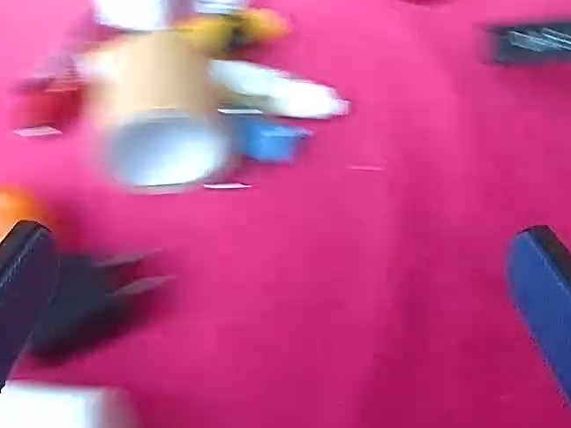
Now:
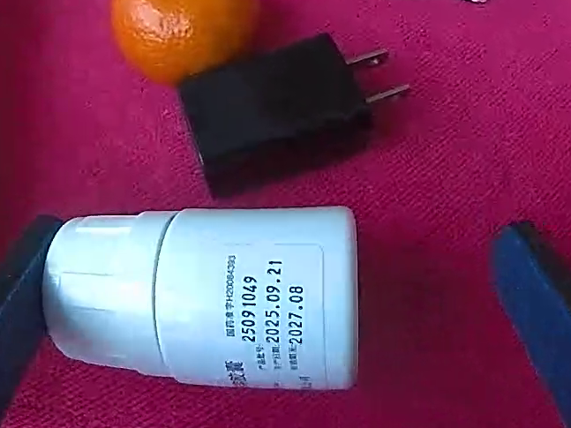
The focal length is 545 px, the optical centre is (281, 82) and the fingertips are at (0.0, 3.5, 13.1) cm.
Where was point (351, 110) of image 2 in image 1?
[113, 305]
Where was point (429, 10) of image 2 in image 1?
[196, 203]
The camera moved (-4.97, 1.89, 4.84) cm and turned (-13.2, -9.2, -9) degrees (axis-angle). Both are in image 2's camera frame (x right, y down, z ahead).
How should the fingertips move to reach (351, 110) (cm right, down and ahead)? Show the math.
In image 1: (113, 305)
Lens distortion: too large to triangulate
Estimated depth: about 12.5 cm
Right of the camera = (x - centre x) * depth / focal length = (351 - 281) * 12.5 / 545 = 1.6 cm
Down from the camera = (y - centre y) * depth / focal length = (110 - 82) * 12.5 / 545 = 0.6 cm
Offset = (right, down, depth) - fingertips = (1.6, 0.6, 12.5) - (0.0, 3.5, 13.1) = (1.6, -2.9, -0.6) cm
Would closing now pinch that exact spot? no
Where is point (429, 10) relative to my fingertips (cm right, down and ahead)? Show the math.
In image 1: (196, 203)
Lens distortion: small
Corrected for the turn = (196, 203) rotated by (13.2, 9.2, 9) degrees = (278, 68)
Parallax in x = 278 - 429 = -151 px
Pixels from centre = 278 - 281 = -3 px
Depth = (focal length * move right - pixels from centre * move ahead) / parallax = (545 * (-4.97) - (-3) * 4.84) / (-151) = (-2708.65 - (-14.52)) / (-151) = -2694.13 / (-151) = 17.8 cm
Right of the camera: about 5.0 cm
Down from the camera: about -2.5 cm
Offset = (right, down, depth) - fingertips = (5.0, -2.5, 17.8) - (0.0, 3.5, 13.1) = (5.0, -6.0, 4.7) cm
Would closing now pinch that exact spot? no
